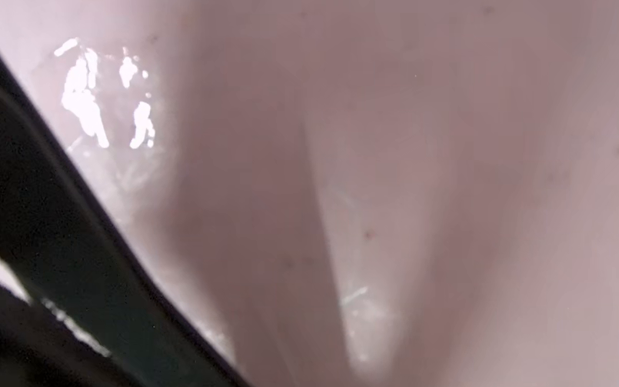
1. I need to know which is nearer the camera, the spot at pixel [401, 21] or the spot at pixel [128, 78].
The spot at pixel [401, 21].
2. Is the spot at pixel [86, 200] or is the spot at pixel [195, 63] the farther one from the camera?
The spot at pixel [195, 63].
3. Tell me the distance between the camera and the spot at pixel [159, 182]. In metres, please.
About 0.099 meters.
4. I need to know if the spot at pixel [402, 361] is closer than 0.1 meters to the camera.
Yes.
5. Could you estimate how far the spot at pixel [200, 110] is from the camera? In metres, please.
About 0.099 meters.
